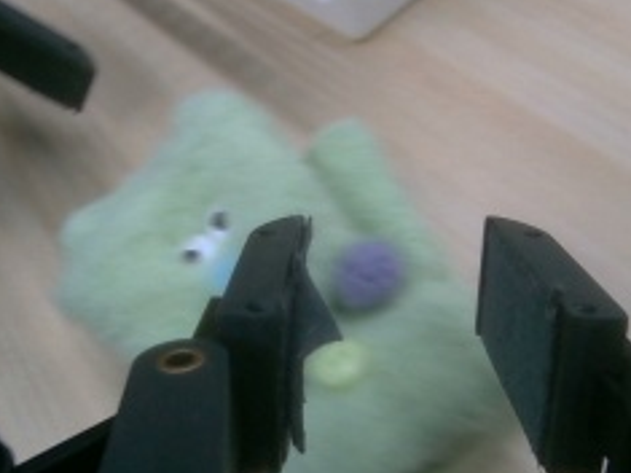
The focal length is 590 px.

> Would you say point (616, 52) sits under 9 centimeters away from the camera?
No.
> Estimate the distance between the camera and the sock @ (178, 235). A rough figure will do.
Approximately 14 centimeters.
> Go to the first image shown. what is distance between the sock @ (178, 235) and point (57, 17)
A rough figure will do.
About 20 centimeters apart.
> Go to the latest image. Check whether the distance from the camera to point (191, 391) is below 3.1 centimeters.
No.
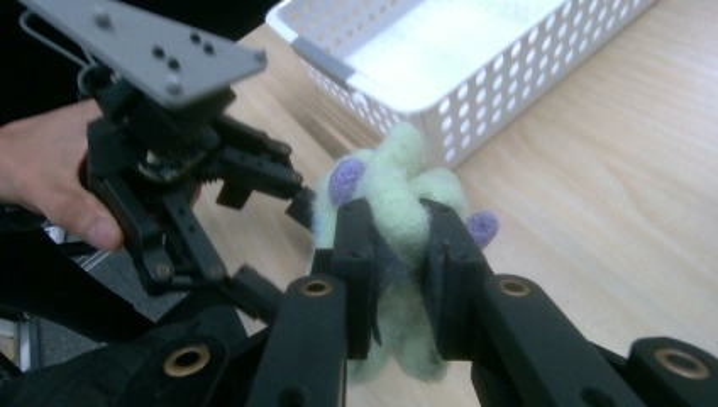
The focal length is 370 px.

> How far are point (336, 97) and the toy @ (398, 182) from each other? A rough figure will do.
Estimated: 27 centimeters.
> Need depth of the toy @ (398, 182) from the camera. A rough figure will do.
About 10 centimeters from the camera.
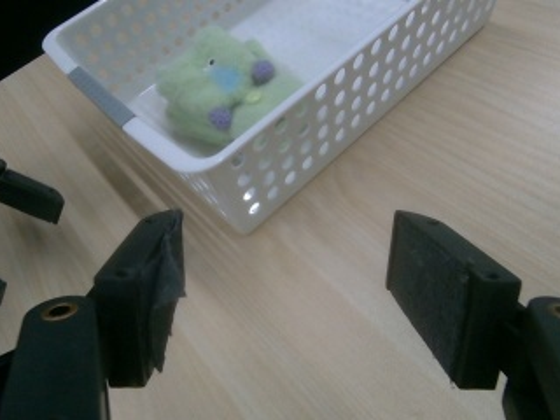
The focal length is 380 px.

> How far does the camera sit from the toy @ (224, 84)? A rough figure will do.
26 centimeters, roughly.
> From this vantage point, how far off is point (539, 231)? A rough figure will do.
It's about 22 centimeters away.
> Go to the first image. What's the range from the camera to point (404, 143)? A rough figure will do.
That's 20 centimeters.
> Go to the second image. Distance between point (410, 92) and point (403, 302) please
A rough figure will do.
Approximately 28 centimeters.
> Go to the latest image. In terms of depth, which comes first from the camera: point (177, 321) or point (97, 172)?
Point (177, 321) is in front.
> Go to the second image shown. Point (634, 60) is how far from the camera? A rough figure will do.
28 centimeters, roughly.
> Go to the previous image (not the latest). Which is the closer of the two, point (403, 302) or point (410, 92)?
Point (403, 302) is nearer.
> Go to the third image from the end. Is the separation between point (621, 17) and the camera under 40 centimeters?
Yes.
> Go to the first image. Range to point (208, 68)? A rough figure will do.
Estimated at 24 centimeters.
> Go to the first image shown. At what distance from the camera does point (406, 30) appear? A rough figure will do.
About 22 centimeters.
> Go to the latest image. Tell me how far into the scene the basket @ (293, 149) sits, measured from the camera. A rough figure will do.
Looks like 22 centimeters.
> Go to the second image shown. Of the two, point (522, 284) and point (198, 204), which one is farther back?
Point (198, 204), by depth.
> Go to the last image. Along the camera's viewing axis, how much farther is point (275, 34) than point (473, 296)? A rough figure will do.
Just about 29 centimeters.
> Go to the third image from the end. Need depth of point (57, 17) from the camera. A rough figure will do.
I'd say 28 centimeters.
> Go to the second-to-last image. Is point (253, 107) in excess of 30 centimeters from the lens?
Yes.
